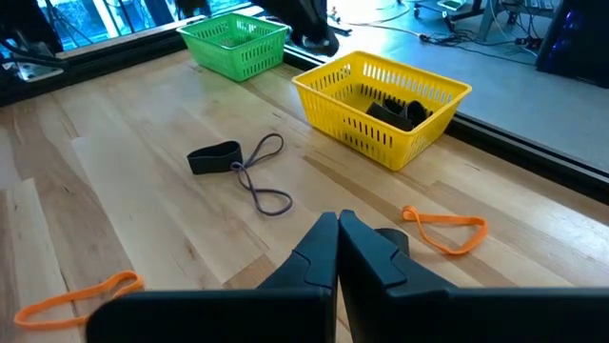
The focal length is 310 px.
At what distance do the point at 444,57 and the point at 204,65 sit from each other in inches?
94.56

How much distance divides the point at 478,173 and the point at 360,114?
128 mm

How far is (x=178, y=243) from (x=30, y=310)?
0.335 feet

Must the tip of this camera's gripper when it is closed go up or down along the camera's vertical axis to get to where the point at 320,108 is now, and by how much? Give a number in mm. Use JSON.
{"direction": "up", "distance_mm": 84}

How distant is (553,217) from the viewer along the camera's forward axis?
252mm

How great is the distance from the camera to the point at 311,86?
352 millimetres

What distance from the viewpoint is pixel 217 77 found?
0.48 meters

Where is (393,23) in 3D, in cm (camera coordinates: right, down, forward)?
(82.6, -146.8, 305.9)

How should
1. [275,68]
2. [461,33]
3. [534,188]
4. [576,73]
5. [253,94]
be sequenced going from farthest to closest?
[461,33], [576,73], [275,68], [253,94], [534,188]

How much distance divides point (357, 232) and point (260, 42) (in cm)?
42.0

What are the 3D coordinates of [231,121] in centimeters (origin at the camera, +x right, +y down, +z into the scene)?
(-9.8, -6.2, 38.6)

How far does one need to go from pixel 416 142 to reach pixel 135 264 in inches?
10.07

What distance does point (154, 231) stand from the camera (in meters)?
0.26

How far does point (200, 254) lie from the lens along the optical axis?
24.4 cm

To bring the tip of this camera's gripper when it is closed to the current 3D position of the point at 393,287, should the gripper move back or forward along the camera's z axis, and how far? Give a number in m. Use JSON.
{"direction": "back", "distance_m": 0.051}

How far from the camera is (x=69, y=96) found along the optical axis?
461 millimetres

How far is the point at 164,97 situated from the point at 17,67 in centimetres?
25.0

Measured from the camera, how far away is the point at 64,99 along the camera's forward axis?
454 millimetres

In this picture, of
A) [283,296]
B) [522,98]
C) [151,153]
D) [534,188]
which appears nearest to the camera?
[283,296]

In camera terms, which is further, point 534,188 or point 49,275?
point 534,188

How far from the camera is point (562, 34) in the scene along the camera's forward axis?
205.1cm

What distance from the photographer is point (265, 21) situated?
496mm

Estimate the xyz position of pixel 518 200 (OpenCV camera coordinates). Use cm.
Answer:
(18.1, 2.5, 26.8)

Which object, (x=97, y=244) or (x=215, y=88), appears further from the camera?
(x=215, y=88)

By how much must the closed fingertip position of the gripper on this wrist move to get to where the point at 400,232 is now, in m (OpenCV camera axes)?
(0.055, 0.027, 0.117)

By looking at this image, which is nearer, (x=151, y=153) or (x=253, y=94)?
(x=151, y=153)

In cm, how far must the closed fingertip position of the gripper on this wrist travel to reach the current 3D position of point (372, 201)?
17.3
